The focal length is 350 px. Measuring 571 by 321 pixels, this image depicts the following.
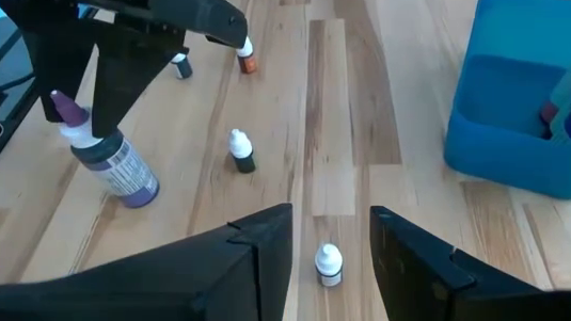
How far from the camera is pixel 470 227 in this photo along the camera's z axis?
0.256m

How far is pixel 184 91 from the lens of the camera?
1.280 ft

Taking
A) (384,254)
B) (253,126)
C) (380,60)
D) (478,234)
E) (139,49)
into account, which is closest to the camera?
(384,254)

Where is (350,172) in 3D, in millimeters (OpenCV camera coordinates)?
(57, 10, 299)

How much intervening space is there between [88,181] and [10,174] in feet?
0.281

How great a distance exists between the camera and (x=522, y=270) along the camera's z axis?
0.233 metres

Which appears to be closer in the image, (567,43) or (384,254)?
(384,254)

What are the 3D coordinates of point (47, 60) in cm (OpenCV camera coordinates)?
(-14.8, -6.3, 22.2)

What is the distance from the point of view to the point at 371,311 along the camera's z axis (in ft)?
0.758

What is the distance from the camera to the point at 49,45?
221 millimetres

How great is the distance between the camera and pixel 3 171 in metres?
0.350

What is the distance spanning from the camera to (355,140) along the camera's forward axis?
31.9cm

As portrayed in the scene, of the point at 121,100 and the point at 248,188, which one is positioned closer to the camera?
the point at 121,100

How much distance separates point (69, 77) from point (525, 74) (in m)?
0.406

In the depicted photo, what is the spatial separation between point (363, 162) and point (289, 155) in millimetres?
67

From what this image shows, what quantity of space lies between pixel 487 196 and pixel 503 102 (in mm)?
112

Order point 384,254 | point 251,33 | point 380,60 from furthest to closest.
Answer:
point 251,33
point 380,60
point 384,254

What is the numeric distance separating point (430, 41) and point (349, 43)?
9.3 centimetres

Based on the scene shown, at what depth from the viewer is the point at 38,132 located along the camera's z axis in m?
0.377

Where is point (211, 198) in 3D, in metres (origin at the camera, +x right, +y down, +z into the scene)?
(-0.063, 0.033, 0.301)

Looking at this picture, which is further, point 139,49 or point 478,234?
point 478,234

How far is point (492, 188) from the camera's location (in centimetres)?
27.3

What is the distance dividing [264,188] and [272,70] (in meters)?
0.155
